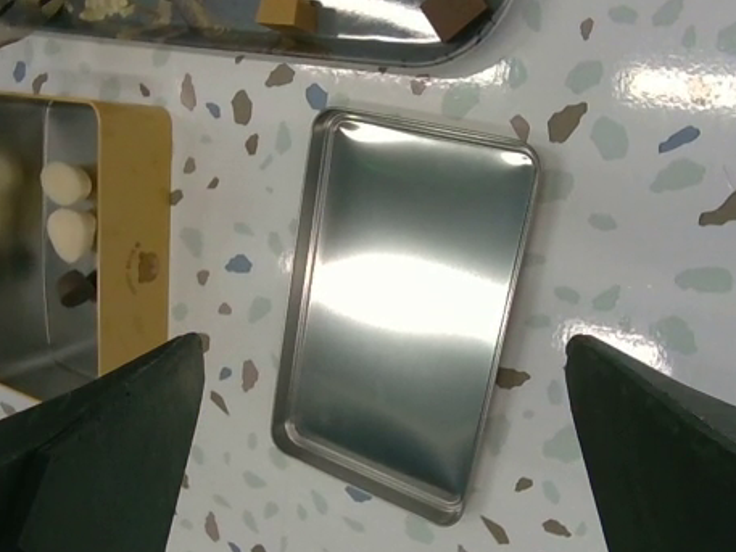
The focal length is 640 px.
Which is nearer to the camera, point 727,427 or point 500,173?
point 727,427

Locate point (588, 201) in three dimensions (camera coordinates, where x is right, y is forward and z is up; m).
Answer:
(0.095, 0.270, 0.032)

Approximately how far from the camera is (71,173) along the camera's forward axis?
40.2cm

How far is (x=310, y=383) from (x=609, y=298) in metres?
0.170

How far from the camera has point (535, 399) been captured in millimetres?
296

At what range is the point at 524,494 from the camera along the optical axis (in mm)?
306

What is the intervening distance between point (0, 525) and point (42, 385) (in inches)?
15.91

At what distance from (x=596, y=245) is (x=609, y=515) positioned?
0.171 metres

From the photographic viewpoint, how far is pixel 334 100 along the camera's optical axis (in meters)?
0.324

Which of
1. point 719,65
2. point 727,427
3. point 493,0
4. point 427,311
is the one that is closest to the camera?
point 727,427

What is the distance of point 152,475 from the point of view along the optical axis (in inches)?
4.62

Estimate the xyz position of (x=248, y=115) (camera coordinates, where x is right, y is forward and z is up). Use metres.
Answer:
(-0.066, 0.351, 0.089)

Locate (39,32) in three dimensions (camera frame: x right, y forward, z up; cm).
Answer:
(-21.4, 41.6, 15.9)

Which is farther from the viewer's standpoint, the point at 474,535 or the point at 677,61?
the point at 474,535

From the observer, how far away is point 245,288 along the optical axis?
1.219 feet

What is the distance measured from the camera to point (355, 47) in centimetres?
30.4

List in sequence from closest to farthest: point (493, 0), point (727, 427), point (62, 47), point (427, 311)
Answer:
point (727, 427) < point (493, 0) < point (427, 311) < point (62, 47)

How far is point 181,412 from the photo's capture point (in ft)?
0.438

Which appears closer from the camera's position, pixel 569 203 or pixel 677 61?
pixel 677 61

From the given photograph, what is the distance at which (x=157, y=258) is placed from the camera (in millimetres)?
388

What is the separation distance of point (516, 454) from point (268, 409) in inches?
5.91

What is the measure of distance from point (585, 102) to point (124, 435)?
23.0cm

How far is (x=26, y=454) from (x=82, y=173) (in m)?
0.366
